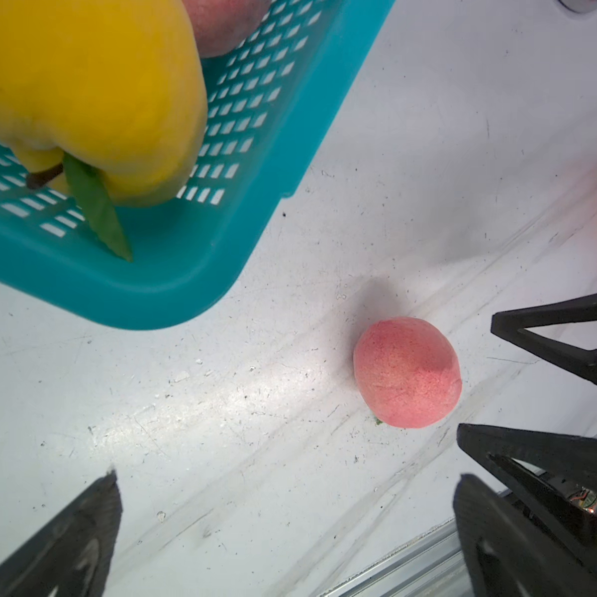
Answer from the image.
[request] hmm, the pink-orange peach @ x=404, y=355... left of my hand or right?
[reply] Right
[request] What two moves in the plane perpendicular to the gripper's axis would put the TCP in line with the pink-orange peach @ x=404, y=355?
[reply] Right by 8.3 centimeters and down by 4.3 centimeters
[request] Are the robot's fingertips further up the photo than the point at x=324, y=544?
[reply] Yes
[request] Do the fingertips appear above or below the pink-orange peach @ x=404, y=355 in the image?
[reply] Below
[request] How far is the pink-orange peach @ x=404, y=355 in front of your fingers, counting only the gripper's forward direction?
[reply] Approx. 12.1 centimeters
